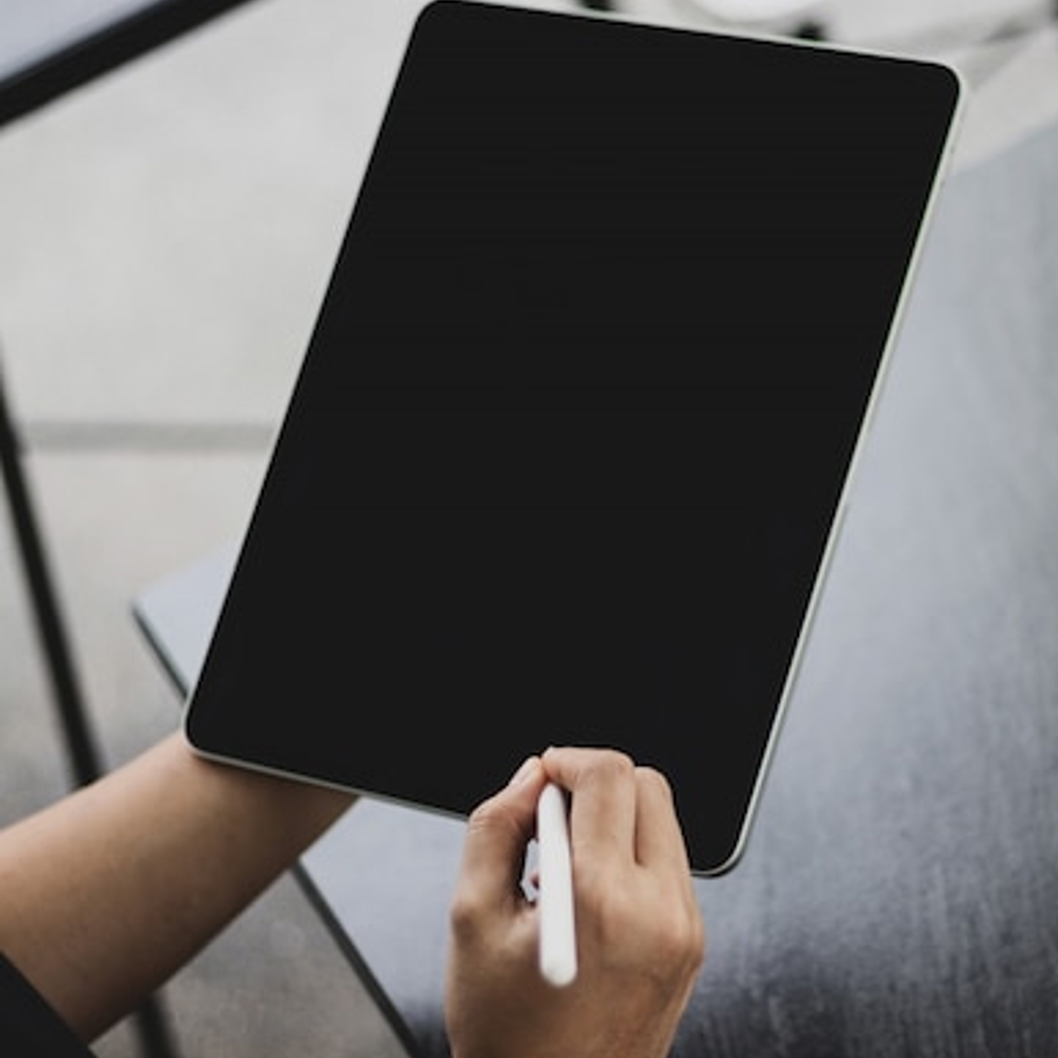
[request] What does the white stylus seen at (556, 891) measure across?
[reply] It's about 1.0 centimeters across.
[request] How far does the tablet extend at its longest?
[reply] Looks like 29.6 centimeters.
[request] Which of the two, the tablet or the white stylus seen at (556, 891), is further from the camera?
[reply] The tablet is deeper.
[request] Width of the tablet greater than 8 centimeters? Write 1 for yes and 0 for no.
[reply] 1
